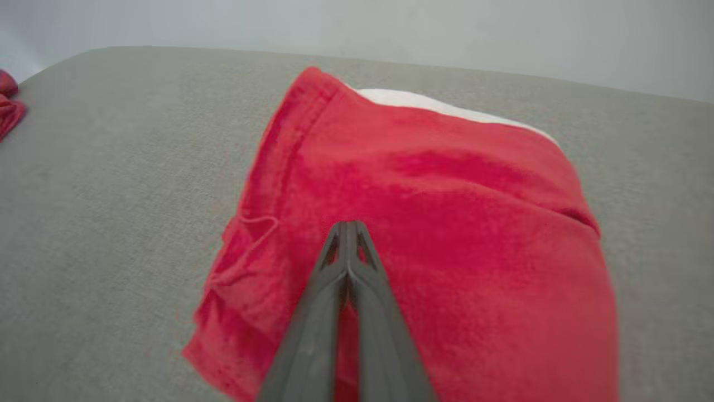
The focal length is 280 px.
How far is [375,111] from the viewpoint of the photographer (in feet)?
0.621

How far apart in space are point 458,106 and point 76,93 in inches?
16.52

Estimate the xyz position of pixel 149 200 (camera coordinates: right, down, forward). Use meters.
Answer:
(-0.144, -0.015, 0.183)

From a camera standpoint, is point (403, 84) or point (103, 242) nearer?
point (103, 242)

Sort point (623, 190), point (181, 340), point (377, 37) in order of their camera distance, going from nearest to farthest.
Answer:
1. point (181, 340)
2. point (623, 190)
3. point (377, 37)

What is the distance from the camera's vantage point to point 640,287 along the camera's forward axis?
12.7 cm

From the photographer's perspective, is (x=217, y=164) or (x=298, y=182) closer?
(x=298, y=182)

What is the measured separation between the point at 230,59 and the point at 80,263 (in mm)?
269

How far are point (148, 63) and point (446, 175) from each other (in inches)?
15.75

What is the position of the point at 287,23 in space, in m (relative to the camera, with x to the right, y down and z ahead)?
(-0.126, -0.350, 0.472)

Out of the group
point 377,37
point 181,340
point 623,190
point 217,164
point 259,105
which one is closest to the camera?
point 181,340

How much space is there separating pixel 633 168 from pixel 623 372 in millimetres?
133

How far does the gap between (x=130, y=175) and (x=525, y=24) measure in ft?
1.675

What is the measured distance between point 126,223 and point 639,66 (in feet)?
2.063

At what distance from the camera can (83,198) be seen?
0.190 m

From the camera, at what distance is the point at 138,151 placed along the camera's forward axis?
214 mm

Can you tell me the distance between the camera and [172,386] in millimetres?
124

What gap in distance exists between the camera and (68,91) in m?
0.305

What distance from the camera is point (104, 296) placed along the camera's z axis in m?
0.149

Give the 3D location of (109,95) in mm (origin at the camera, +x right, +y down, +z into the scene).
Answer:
(-270, -137, 281)

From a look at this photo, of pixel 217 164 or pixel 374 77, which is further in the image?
pixel 374 77

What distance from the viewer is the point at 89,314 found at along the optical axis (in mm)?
145

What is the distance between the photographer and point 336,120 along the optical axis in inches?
7.16
